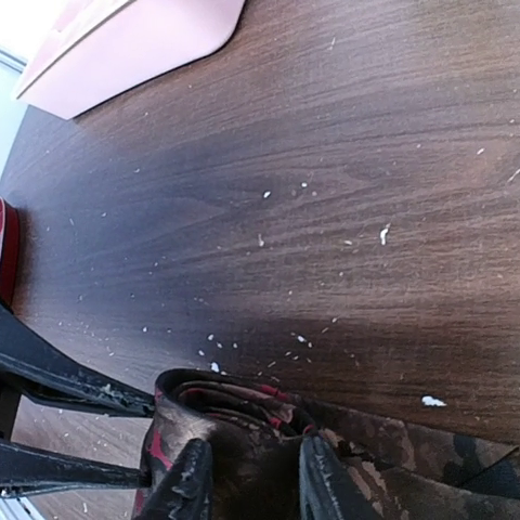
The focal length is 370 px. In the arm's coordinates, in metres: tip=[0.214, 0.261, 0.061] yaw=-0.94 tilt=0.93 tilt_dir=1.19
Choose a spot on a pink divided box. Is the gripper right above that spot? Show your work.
Pink divided box: pixel (104, 48)
Going straight down, the gripper lands at: (255, 455)
Gap right in the picture ~ -0.135 m
Gap up in the picture ~ 0.267 m
Picture right, in the arm's axes = (cos(yaw), sin(yaw)) = (cos(-0.94), sin(-0.94)) = (0.590, -0.808)
Picture up, in the arm's axes = (-sin(yaw), cos(yaw)) = (0.808, 0.590)
Move = gap right * picture right + gap up * picture up = -0.135 * (0.590, -0.808) + 0.267 * (0.808, 0.590) = (0.136, 0.267) m
Goal = tip + move = (0.214, 0.261) + (0.136, 0.267) = (0.350, 0.528) m
Distance to move = sqrt(0.136**2 + 0.267**2) = 0.300 m
Lined up (within 0.02 m)? 0.300 >= 0.02, so no
